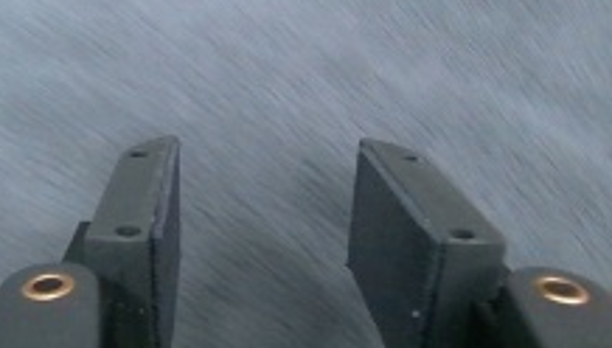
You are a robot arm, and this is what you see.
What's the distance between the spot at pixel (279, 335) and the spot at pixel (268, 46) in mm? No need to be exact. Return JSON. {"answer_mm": 72}
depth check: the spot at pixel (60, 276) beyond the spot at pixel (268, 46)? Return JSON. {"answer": false}
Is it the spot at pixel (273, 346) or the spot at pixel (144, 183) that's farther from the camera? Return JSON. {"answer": "spot at pixel (273, 346)"}
